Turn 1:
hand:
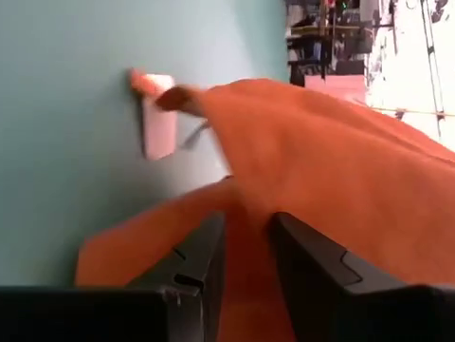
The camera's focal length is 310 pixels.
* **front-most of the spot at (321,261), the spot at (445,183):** The spot at (321,261)
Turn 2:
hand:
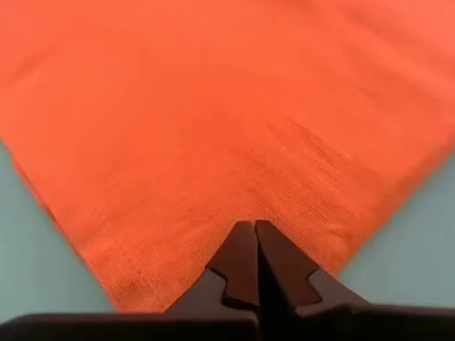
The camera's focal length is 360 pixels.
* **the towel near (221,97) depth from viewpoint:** 16.2 cm
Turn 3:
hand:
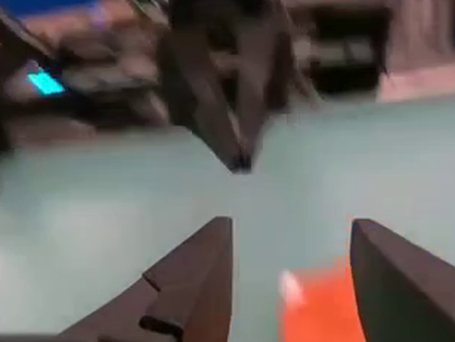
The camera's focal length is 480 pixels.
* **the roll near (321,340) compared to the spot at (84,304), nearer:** The roll near (321,340)
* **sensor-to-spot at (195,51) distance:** 25.4 cm
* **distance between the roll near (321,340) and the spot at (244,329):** 5.5 cm
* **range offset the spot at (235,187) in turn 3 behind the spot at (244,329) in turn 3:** 22.5 cm
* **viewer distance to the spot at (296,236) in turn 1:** 8.2 cm
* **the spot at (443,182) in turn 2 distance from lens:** 14.7 cm
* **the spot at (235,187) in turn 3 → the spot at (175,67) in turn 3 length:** 32.1 cm
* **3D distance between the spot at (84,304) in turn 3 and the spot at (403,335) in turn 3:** 35.6 cm
